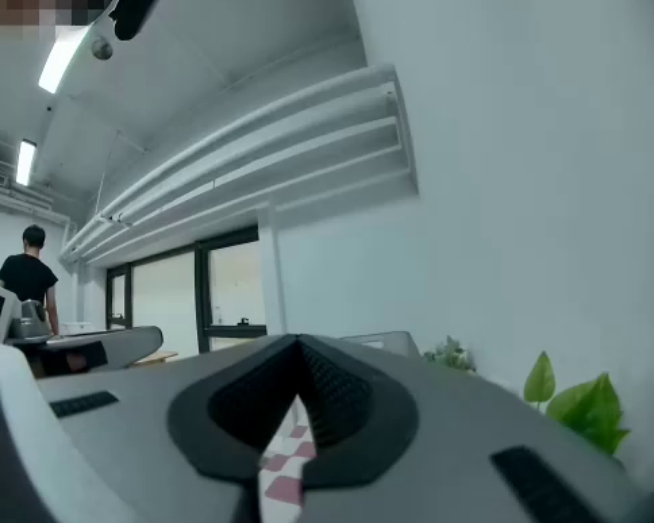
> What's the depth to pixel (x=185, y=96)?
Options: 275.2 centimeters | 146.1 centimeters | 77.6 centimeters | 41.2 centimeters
146.1 centimeters
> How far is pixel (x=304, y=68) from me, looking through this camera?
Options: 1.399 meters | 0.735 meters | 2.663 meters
1.399 meters
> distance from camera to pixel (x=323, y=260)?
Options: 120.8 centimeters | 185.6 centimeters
120.8 centimeters
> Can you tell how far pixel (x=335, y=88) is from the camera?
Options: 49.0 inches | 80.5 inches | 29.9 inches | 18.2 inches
29.9 inches
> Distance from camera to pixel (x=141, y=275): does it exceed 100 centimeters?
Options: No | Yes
Yes
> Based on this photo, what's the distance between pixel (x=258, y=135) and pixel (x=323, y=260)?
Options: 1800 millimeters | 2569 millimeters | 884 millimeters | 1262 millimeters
884 millimeters
